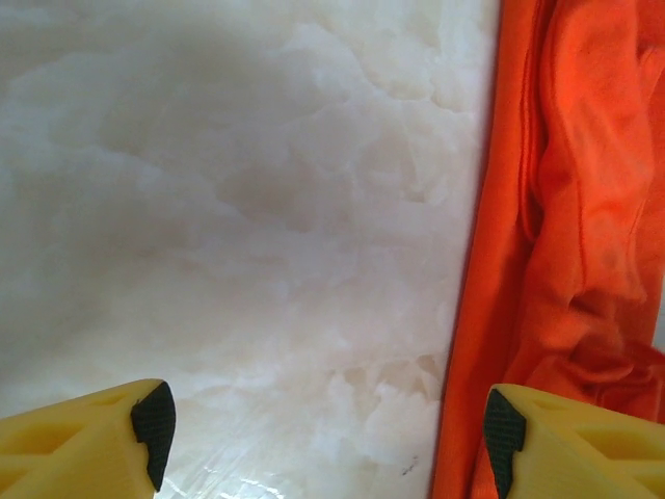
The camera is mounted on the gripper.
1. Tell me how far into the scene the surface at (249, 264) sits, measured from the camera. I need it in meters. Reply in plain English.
Along the camera's viewing axis, the surface at (249, 264) is 0.134 m out.
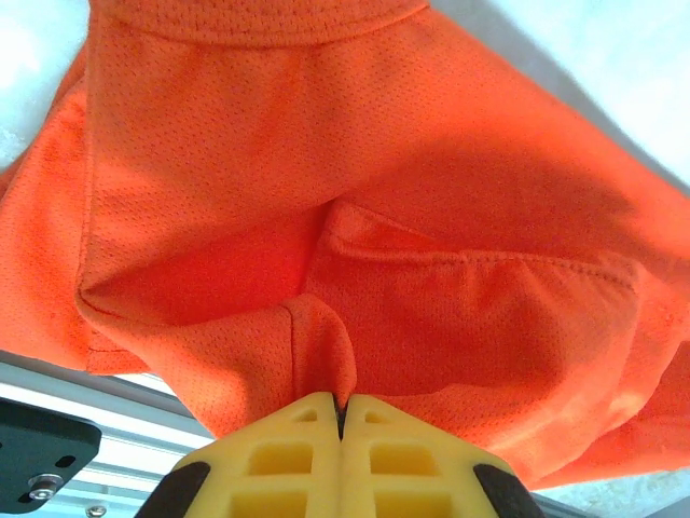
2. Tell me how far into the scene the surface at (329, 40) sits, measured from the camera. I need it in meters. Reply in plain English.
Along the camera's viewing axis, the surface at (329, 40) is 0.108 m out.
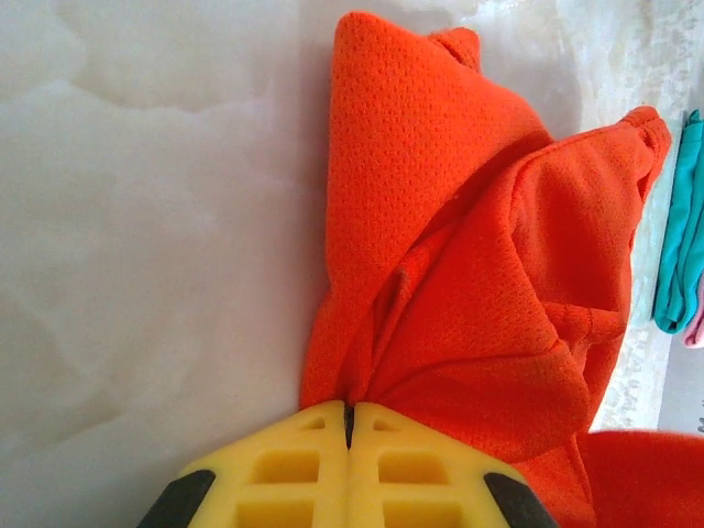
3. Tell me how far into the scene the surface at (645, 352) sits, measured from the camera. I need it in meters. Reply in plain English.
Along the camera's viewing axis, the surface at (645, 352) is 0.386 m out.
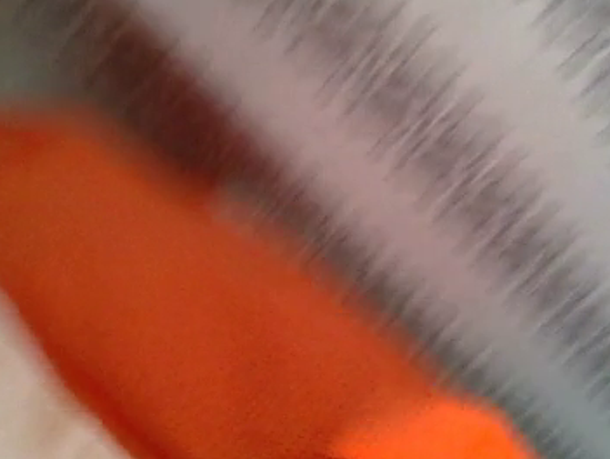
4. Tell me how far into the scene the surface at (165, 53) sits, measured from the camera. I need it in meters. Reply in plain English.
Along the camera's viewing axis, the surface at (165, 53) is 0.462 m out.
